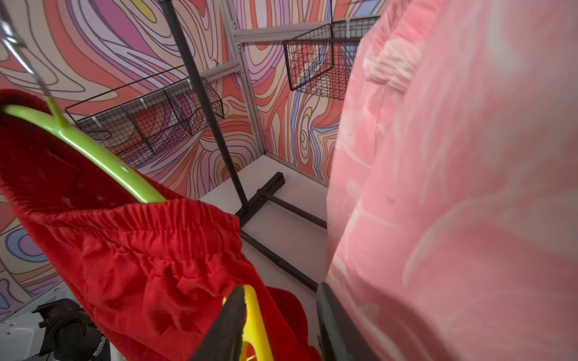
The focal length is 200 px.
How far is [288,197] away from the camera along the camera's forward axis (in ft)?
2.444

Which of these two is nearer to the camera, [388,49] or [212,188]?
[388,49]

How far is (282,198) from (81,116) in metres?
0.628

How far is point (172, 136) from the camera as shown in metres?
0.736

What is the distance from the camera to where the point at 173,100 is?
0.672 m

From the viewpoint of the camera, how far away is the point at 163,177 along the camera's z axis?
770mm

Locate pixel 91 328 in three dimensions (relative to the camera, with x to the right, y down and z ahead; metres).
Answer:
(-0.419, 0.309, 0.450)

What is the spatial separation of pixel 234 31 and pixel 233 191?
1.798ft

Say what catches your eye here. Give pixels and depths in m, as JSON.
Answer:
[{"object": "glossy yellow clothespin", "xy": [253, 312], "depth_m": 0.103}]

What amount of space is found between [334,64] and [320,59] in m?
0.050

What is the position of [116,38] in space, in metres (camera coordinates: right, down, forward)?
(-0.443, -0.360, 0.550)

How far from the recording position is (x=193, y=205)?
0.412 feet

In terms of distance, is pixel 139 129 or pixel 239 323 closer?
pixel 239 323

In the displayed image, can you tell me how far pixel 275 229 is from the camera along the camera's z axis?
648 mm

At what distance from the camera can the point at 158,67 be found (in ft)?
2.083

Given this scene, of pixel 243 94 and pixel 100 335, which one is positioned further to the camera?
pixel 243 94

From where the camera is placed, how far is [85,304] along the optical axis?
210 mm

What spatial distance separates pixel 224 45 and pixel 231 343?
2.851 ft
